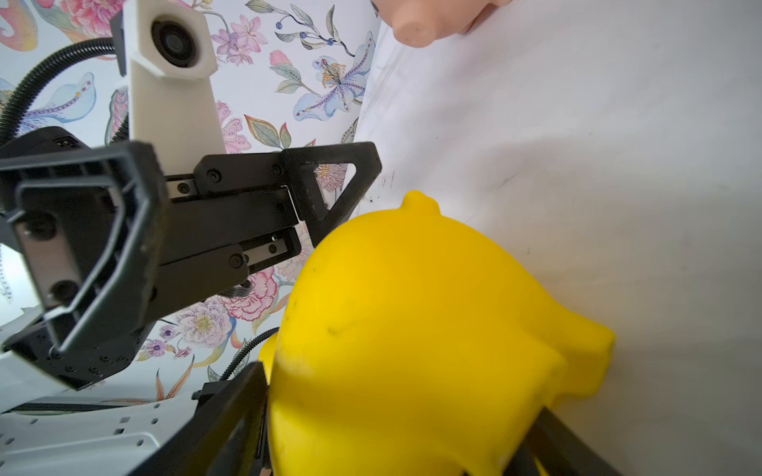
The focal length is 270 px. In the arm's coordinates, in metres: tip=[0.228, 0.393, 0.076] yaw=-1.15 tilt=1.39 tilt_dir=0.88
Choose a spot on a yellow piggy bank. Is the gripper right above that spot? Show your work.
Yellow piggy bank: pixel (422, 362)
Spot straight below the gripper: (373, 380)
Gap right in the image ≈ 0.036 m
Gap up in the image ≈ -0.001 m
Image right, in the arm's axes = (cos(yaw), sin(yaw)) = (cos(-1.15), sin(-1.15)) = (0.408, -0.913)
Image up, in the arm's axes = (-sin(yaw), cos(yaw)) = (0.913, 0.408)
Move = gap right × image right + gap up × image up = 0.036 × (0.408, -0.913) + (-0.001) × (0.913, 0.408) = (0.014, -0.033) m
Target = tip + move = (0.228, 0.393) + (0.014, -0.033) = (0.242, 0.360) m
Distance to move = √(0.014² + (-0.033)²) = 0.036 m
Lined up (within 0.02 m)? 0.036 ≥ 0.02, so no
